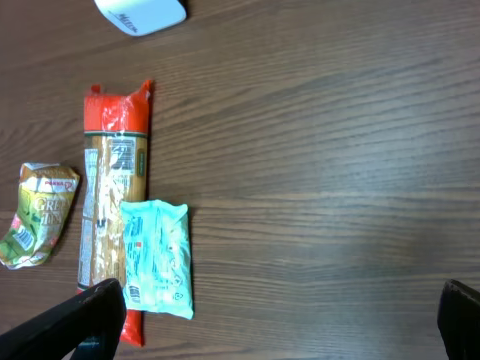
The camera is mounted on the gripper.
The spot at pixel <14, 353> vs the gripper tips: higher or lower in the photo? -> In the photo, the spot at pixel <14, 353> appears lower than the gripper tips.
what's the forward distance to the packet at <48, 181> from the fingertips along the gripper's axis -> Along the tool axis, the packet at <48, 181> sits beyond the tool tip by 0.283 m.
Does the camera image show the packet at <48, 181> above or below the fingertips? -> The packet at <48, 181> appears above the fingertips in the camera image.
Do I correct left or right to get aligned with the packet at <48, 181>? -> The packet at <48, 181> is positioned to the gripper's left.
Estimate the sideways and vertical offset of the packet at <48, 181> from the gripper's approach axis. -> The sideways and vertical offset from the gripper's axis to the packet at <48, 181> is 0.286 m to the left and 0.096 m down.
